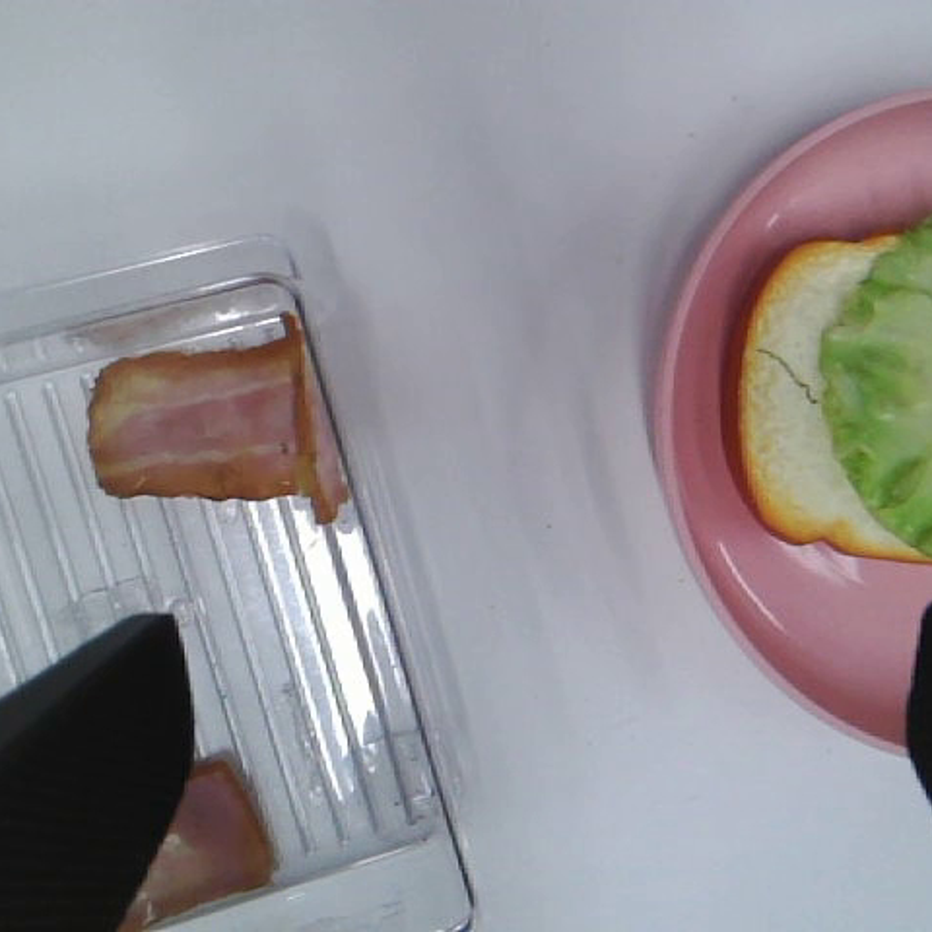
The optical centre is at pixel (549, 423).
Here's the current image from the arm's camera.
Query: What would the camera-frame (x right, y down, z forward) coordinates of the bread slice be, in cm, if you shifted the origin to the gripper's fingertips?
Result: 7.9, -0.8, 17.4
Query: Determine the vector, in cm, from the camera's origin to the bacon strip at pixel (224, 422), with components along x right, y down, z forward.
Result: -9.6, 0.0, 28.5
